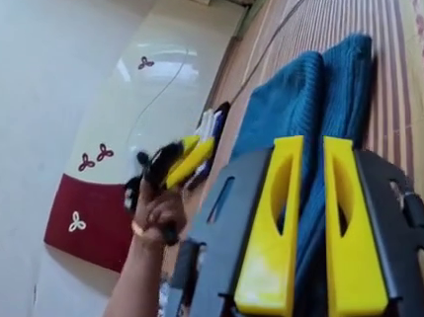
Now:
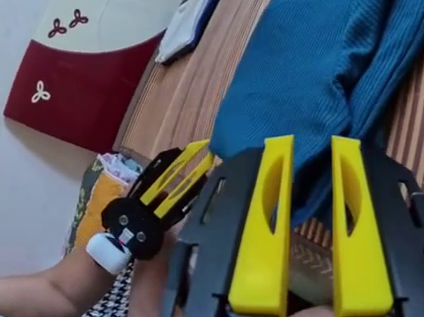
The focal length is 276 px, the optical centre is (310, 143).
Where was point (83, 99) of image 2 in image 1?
[117, 226]
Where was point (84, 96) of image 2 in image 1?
[118, 223]
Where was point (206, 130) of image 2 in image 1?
hidden
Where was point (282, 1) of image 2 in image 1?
[245, 136]
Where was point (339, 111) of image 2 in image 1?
hidden
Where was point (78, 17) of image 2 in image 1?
[104, 151]
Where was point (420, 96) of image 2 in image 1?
hidden
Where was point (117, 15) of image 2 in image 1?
[139, 146]
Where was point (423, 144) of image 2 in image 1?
hidden
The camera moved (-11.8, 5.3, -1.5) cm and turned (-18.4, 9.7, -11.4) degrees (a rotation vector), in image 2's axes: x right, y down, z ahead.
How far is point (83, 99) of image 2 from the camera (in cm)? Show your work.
In image 1: (117, 226)
Lens distortion: too large to triangulate
Depth ≈ 100.9 cm
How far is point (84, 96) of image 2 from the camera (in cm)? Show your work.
In image 1: (118, 223)
Lens distortion: too large to triangulate
Depth ≈ 101.0 cm
